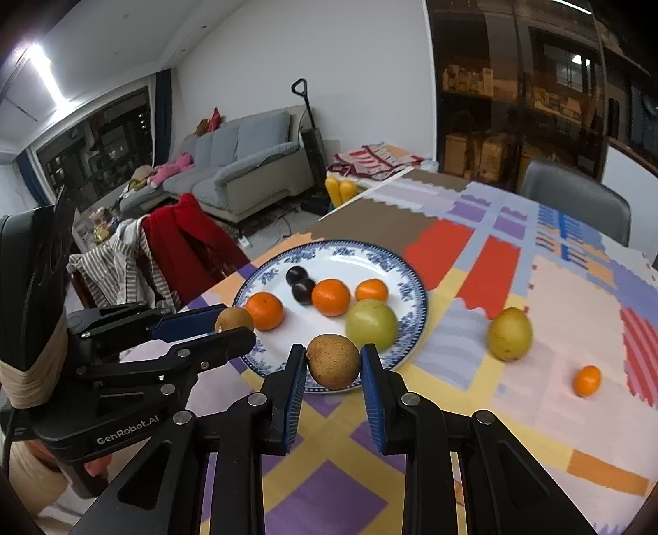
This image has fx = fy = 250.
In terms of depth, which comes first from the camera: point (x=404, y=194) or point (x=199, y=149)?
Point (x=404, y=194).
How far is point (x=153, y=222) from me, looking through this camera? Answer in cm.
41.4 cm.
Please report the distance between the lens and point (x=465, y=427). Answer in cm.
6.3 cm.
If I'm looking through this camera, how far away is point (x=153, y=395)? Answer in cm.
7.9 cm.
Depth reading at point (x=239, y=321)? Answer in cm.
15.5 cm.
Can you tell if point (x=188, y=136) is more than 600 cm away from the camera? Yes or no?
No.
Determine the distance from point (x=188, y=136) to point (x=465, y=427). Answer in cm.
445.7 cm.
